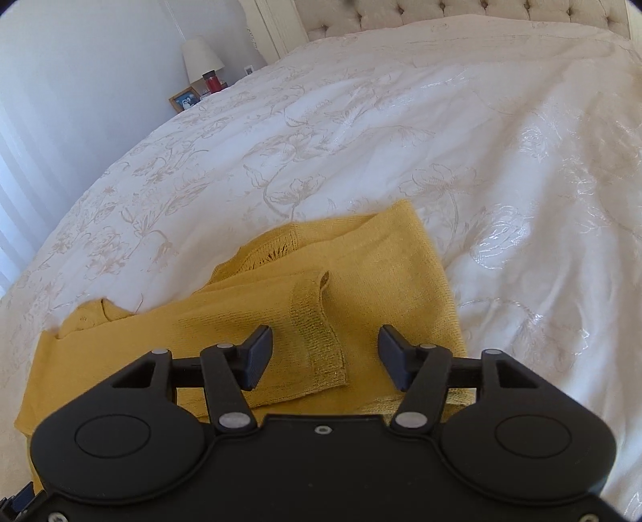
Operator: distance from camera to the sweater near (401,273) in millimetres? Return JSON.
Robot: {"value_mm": 168}
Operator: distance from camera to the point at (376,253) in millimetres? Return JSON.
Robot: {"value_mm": 185}
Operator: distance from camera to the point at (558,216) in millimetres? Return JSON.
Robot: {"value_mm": 164}
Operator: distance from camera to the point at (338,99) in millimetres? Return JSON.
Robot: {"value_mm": 374}
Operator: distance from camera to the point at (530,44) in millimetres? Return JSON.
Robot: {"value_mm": 370}
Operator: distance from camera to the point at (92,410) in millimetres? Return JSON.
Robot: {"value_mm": 47}
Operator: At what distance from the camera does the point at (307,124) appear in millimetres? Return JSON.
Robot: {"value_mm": 354}
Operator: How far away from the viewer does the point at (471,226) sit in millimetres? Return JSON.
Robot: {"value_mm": 183}
